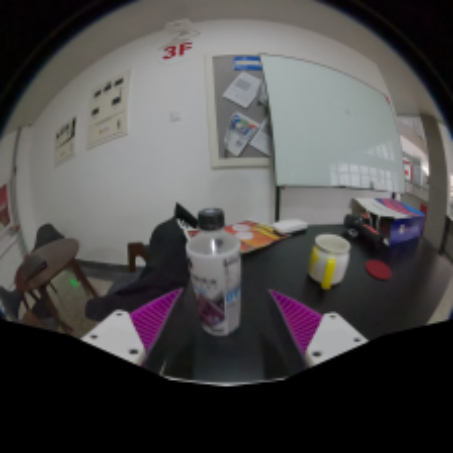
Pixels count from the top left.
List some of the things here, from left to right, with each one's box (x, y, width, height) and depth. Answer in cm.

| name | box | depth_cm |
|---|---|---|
| black jacket | [85, 204, 111, 118] | 56.9 |
| plastic bottle | [186, 208, 55, 128] | 18.2 |
| gray bulletin board | [206, 55, 67, 113] | 110.0 |
| white plastic case | [271, 218, 36, 17] | 57.2 |
| white mug | [307, 235, 43, 54] | 27.6 |
| black cylindrical object | [344, 214, 38, 31] | 53.1 |

